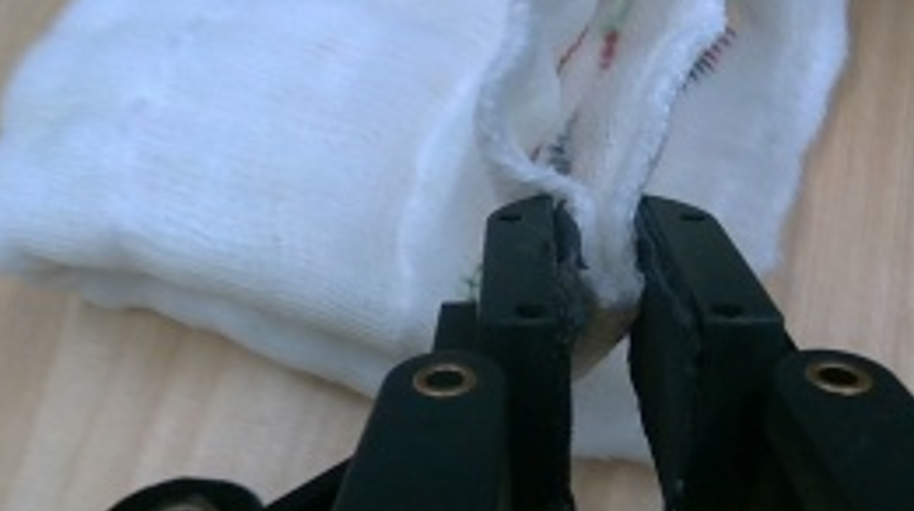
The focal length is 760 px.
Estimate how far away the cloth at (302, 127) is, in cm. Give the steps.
True span ≈ 15.4 cm
Edge pixels: (1, 127), (814, 127)
Span in the image = 814 - 1 = 813 px
Depth = focal length × true span / span in the image = 760 × 15.4 / 813 = 14.4 cm
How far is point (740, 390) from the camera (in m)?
0.079
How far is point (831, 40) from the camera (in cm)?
16.7
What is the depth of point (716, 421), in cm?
8.1
